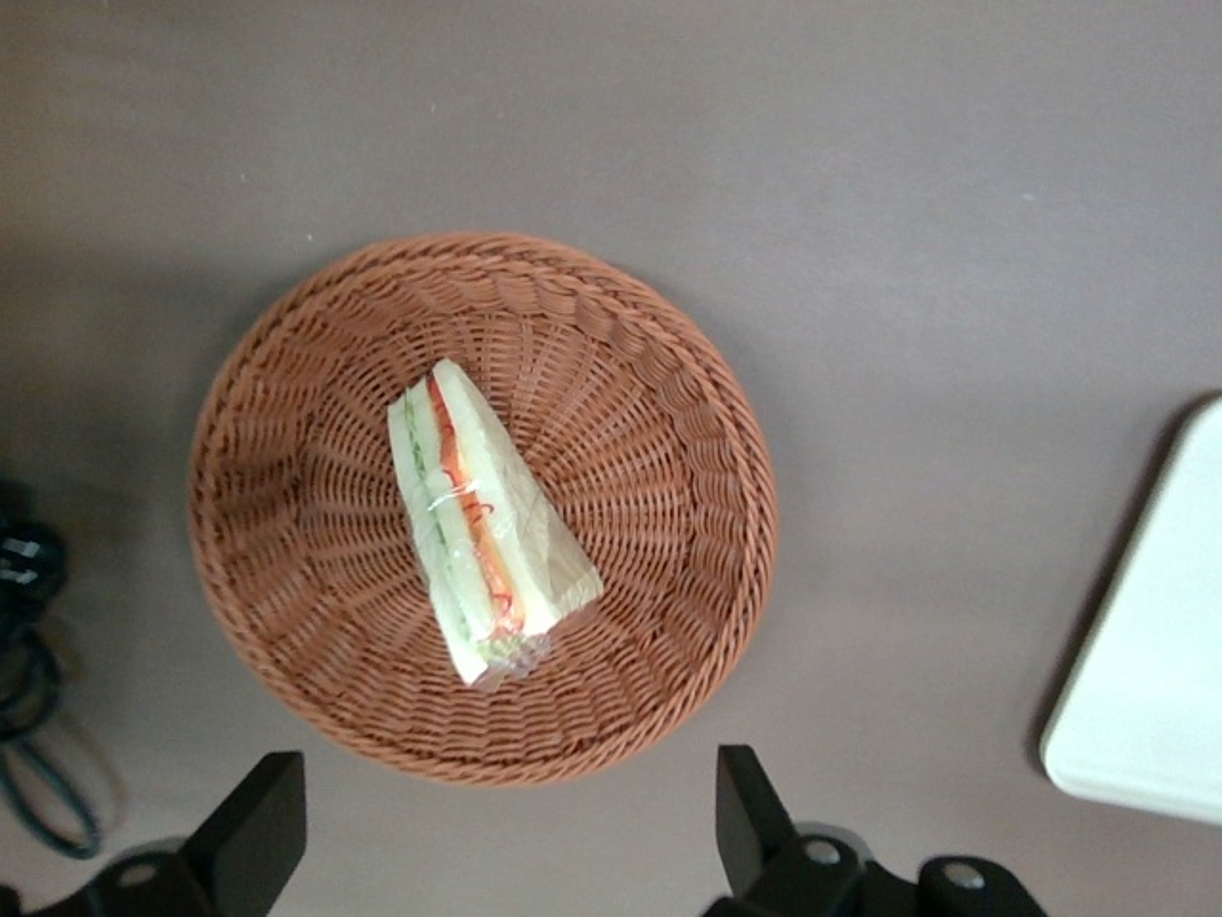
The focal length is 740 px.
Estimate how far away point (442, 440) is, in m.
0.343
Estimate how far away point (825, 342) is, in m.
0.398
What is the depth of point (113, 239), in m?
0.380
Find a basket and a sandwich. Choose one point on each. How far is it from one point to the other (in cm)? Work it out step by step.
Basket: pixel (289, 383), depth ≈ 36.8 cm
Sandwich: pixel (489, 532), depth ≈ 31.9 cm
Difference in the image plane ≈ 12.9 cm
Depth difference = 36.8 − 31.9 = 4.9 cm
Distance = √(difference in the image plane² + depth difference²) = √(12.9² + 4.9²) = 13.8 cm
